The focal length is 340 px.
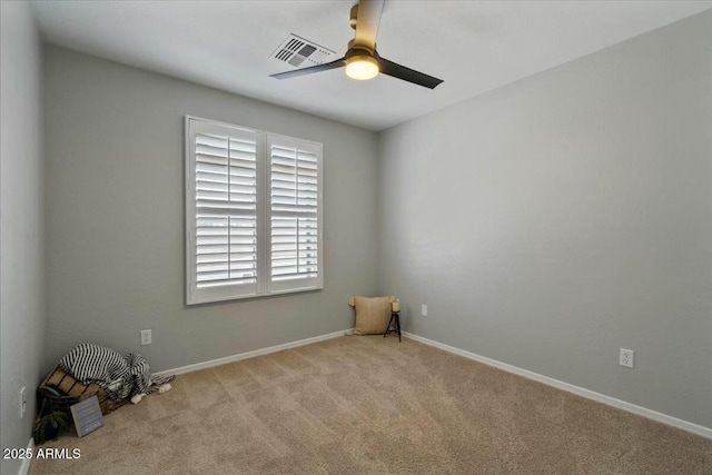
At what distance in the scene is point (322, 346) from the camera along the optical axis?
12.3 feet

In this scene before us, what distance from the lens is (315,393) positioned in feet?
8.73

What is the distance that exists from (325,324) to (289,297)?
1.95 feet

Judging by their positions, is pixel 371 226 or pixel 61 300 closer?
pixel 61 300

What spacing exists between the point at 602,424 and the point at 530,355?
0.77 meters

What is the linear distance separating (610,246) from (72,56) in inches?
167

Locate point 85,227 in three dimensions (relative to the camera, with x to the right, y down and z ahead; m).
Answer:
(-2.05, -0.08, 2.58)

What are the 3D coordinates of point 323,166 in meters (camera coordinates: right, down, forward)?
(-0.38, -0.83, 3.96)

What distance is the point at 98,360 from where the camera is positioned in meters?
2.41

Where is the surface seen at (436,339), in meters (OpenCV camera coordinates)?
(0.90, 1.14, 3.79)

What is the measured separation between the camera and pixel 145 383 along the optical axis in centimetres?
262

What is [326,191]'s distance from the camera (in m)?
4.02

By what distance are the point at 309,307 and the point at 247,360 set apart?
2.85 ft

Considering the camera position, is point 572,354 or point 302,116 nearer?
point 572,354

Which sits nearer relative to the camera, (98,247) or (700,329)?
(700,329)

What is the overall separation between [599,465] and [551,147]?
88.2 inches

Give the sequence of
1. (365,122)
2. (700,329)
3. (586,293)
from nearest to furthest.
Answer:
(700,329), (586,293), (365,122)

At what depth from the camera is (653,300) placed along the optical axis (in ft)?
7.62

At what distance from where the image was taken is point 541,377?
9.47ft

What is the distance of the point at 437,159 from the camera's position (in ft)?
12.4

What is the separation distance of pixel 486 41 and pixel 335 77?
48.5 inches

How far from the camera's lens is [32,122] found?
209 cm

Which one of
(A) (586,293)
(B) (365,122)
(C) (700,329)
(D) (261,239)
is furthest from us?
(B) (365,122)
